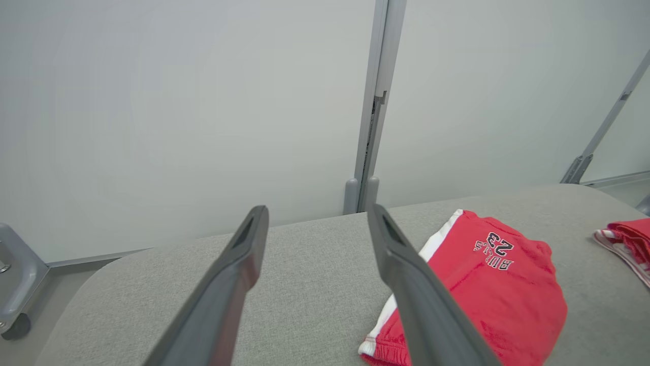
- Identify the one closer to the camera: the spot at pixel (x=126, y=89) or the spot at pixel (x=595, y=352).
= spot at pixel (x=595, y=352)
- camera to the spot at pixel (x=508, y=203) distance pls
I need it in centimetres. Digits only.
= 50.8
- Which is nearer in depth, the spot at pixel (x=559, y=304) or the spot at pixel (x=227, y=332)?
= spot at pixel (x=227, y=332)
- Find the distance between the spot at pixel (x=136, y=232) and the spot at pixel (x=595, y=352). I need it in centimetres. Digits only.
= 96.4
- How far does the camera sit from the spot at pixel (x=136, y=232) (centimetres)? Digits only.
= 70.2
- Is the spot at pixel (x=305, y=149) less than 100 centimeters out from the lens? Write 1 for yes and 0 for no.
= 1
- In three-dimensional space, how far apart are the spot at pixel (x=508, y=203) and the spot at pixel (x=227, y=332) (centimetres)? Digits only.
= 60.2
